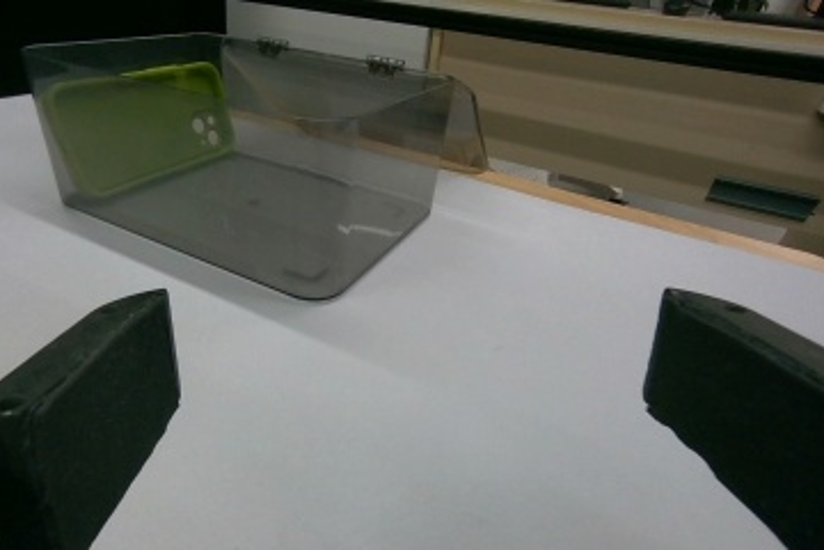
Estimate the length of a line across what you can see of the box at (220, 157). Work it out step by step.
True size ≈ 25.7 cm
Opposite edges: (41, 128), (432, 193)
Apparent size = √((432 − 41)² + (193 − 128)²) = 396 px
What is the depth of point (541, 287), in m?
0.305
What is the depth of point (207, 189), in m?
0.265
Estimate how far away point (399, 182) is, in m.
0.294
